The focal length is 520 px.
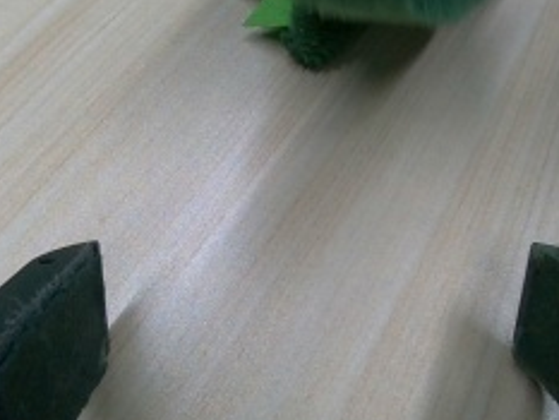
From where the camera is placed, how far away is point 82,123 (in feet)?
0.427

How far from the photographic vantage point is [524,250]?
115mm

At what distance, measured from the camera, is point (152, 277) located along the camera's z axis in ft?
0.359

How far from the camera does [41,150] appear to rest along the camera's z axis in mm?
126

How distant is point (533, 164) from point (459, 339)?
1.96 inches

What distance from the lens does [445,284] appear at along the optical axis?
0.362 feet

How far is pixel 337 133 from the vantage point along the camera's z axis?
0.130 m

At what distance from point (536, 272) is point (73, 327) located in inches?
2.86

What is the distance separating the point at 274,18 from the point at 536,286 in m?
0.100

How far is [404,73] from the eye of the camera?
0.141 meters

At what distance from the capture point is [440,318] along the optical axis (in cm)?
10.6

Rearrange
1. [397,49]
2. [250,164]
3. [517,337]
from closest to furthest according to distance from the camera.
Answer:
[517,337] → [250,164] → [397,49]

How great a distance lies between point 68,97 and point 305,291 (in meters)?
0.080

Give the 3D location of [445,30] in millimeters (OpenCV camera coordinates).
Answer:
(46, -50, 150)

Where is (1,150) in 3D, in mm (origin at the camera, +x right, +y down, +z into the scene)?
(-68, -15, 125)

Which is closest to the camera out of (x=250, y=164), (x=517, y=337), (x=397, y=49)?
(x=517, y=337)

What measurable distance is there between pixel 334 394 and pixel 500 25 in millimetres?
115

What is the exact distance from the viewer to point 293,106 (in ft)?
0.442

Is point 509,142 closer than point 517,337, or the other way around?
point 517,337

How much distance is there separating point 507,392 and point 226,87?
0.316ft

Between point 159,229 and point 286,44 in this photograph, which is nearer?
point 159,229

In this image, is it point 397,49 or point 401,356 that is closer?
point 401,356

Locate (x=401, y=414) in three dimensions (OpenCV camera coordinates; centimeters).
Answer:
(2.3, 3.8, 9.6)
